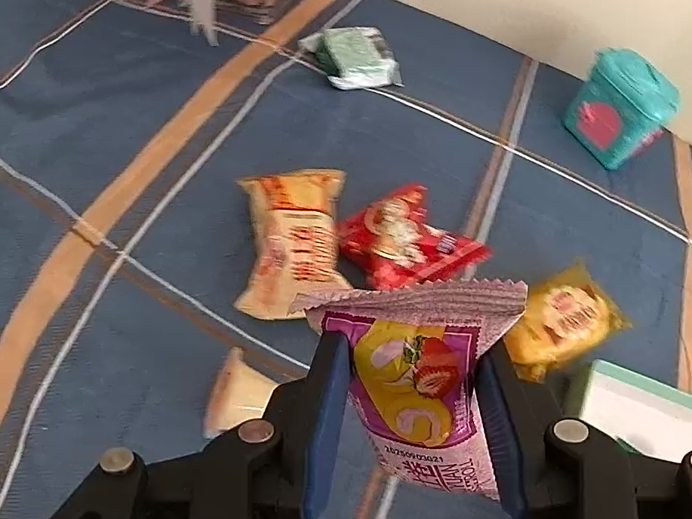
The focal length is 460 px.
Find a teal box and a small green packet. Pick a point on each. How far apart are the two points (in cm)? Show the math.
Teal box: at (621, 107), depth ≈ 35.9 cm
Small green packet: at (355, 56), depth ≈ 35.9 cm
Offset across the image ≈ 22.9 cm
Depth offset = 35.9 - 35.9 = 0.0 cm
Straight-line distance = √(offset across the image² + depth offset²) = √(22.9² + 0.0²) = 22.9 cm
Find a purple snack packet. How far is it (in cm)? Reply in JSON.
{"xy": [421, 379], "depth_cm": 11.2}
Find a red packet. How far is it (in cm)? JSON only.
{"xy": [401, 236], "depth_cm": 25.8}
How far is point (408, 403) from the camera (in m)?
0.115
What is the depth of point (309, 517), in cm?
6.7
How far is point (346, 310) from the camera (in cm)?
12.1
